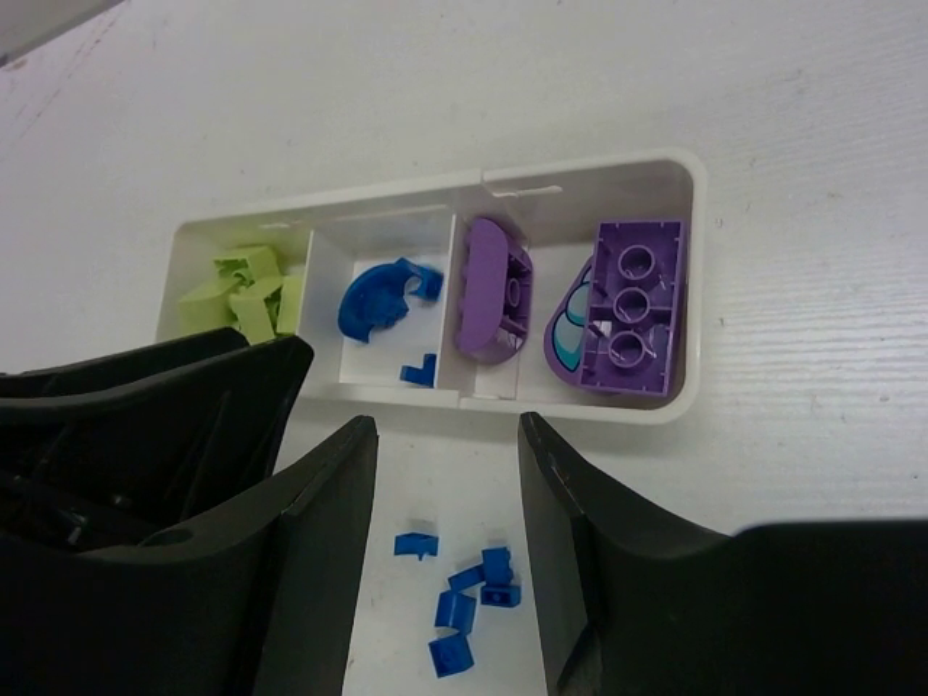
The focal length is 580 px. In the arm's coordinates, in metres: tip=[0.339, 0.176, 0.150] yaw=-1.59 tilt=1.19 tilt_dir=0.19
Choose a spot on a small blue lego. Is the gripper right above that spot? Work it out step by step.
Small blue lego: at (453, 659)
Spot straight below the gripper: (587, 460)
Offset right in the picture ≈ -0.068 m
Offset up in the picture ≈ -0.088 m
Picture right, in the arm's axes = (cos(yaw), sin(yaw)) = (cos(-1.59), sin(-1.59)) = (-0.019, -1.000)
Picture up, in the arm's axes = (-sin(yaw), cos(yaw)) = (1.000, -0.019)
Move = offset right × picture right + offset up × picture up = -0.068 × (-0.019, -1.000) + (-0.088) × (1.000, -0.019) = (-0.087, 0.070) m
Goal = tip + move = (0.339, 0.176) + (-0.087, 0.070) = (0.252, 0.246) m
Length of the move = √((-0.087)² + 0.070²) = 0.112 m
Lined up (within 0.02 m)? 0.112 ≥ 0.02, so no
